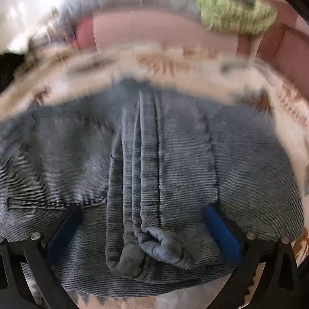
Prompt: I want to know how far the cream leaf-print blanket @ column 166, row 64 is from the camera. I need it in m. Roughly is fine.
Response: 0.30 m

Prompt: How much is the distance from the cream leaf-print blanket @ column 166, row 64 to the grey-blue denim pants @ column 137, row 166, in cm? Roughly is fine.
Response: 29 cm

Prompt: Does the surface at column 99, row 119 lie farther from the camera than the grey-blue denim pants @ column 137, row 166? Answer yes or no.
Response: yes

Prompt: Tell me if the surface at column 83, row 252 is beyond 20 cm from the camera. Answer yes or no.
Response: no

